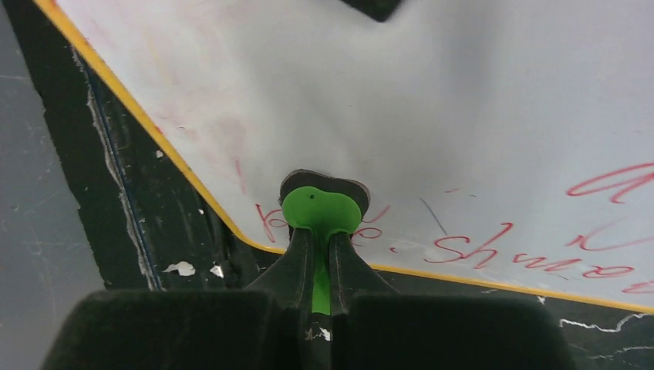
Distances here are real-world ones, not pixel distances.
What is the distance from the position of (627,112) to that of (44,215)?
15.23 inches

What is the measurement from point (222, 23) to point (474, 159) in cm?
9.1

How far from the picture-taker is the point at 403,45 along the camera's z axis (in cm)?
8.6

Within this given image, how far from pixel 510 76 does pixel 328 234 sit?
3.06 inches

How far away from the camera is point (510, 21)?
0.251 ft

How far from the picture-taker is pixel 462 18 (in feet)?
0.256

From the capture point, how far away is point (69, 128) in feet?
0.853

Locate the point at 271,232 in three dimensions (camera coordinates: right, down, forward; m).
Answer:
(-0.034, 0.026, 0.201)

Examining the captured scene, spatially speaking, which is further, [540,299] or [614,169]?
[540,299]

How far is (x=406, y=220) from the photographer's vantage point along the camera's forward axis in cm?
15.2

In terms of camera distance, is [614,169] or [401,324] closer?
[401,324]

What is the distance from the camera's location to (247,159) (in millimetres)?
143

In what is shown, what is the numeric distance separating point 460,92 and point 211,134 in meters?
0.093

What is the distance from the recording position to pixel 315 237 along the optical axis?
0.125 metres

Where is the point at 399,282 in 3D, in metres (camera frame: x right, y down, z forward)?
(0.045, 0.059, 0.211)

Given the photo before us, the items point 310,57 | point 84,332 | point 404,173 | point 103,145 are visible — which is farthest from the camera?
point 103,145

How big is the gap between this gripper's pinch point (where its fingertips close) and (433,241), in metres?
0.063

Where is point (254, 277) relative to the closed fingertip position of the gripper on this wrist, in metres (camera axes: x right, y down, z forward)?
(-0.045, 0.047, 0.095)

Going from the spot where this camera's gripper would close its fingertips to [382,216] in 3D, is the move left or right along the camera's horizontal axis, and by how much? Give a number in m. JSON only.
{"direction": "right", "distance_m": 0.033}

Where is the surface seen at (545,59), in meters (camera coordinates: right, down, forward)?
(0.054, -0.032, 0.082)

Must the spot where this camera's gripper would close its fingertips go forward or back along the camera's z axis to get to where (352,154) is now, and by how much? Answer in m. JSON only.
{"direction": "back", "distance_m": 0.024}

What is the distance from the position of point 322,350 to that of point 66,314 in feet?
0.817

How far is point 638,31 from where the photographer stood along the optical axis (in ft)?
0.244

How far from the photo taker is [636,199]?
0.375 ft

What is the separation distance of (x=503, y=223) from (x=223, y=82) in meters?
0.123

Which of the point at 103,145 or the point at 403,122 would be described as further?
the point at 103,145

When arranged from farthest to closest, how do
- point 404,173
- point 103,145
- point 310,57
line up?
point 103,145 > point 404,173 > point 310,57
